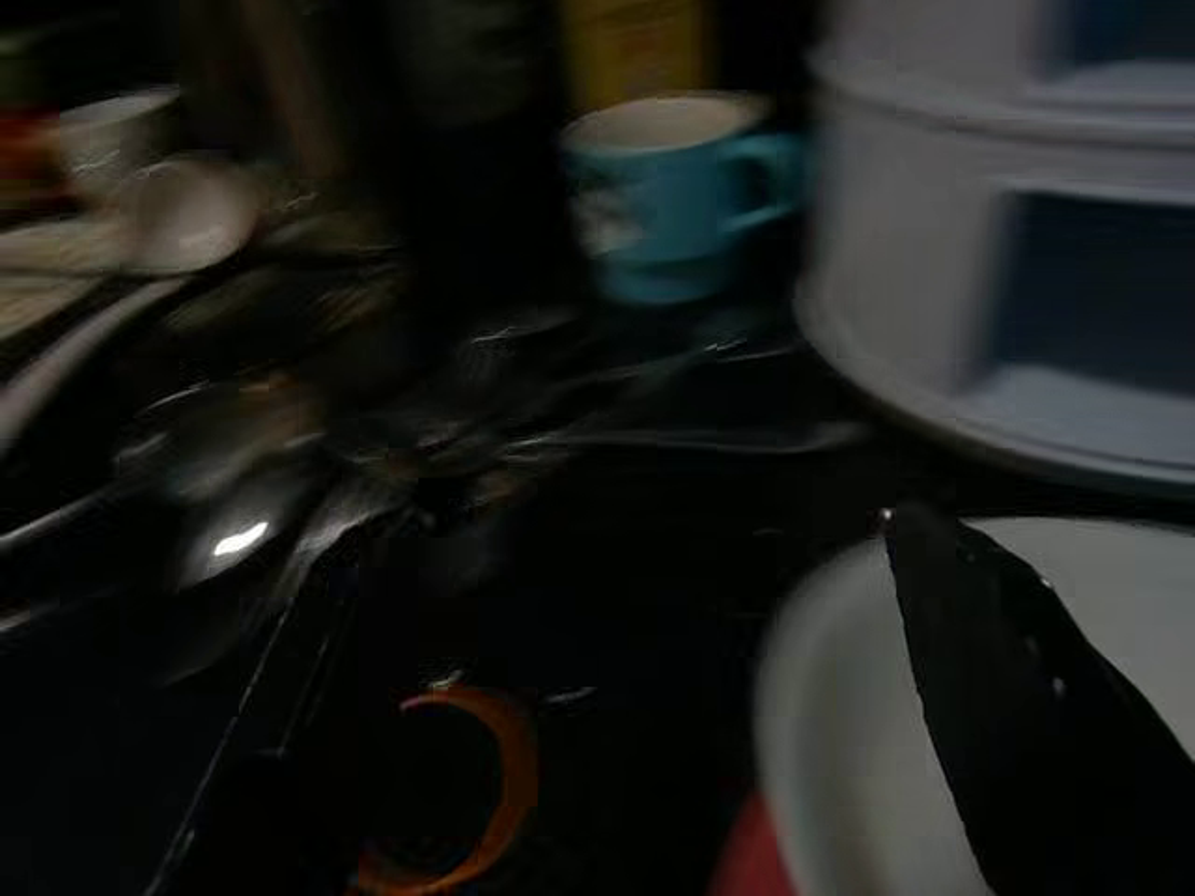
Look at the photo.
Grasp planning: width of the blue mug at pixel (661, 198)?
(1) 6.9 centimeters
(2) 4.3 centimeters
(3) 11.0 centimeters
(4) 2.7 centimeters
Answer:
(3) 11.0 centimeters
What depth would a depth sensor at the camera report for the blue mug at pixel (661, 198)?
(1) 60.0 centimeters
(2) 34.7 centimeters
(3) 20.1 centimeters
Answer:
(2) 34.7 centimeters
